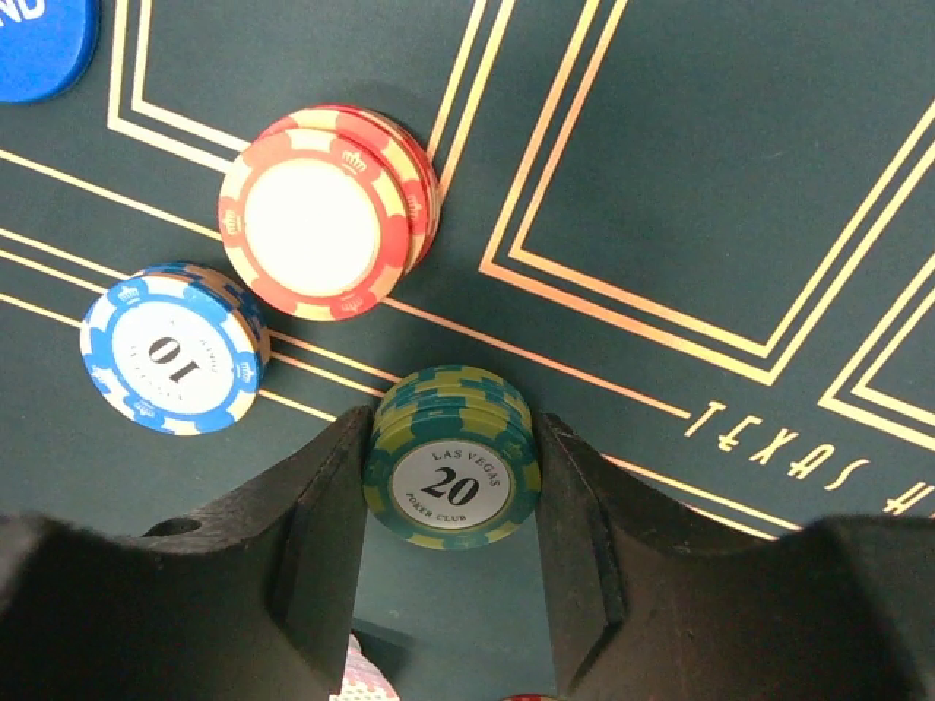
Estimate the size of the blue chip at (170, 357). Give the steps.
True size ≈ 3.9 cm
Opposite edges: (113, 288), (227, 426)
Apparent size = √((227 − 113)² + (426 − 288)²) = 179 px
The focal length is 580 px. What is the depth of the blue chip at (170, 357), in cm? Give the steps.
Depth = focal length × true size / apparent size = 580 × 3.9 / 179 = 12.6 cm
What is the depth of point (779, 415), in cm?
14.6
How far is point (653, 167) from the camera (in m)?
0.123
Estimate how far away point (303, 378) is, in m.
0.155
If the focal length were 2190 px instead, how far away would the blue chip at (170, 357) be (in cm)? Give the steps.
Depth = focal length × true size / apparent size = 2190 × 3.9 / 179 = 47.7 cm
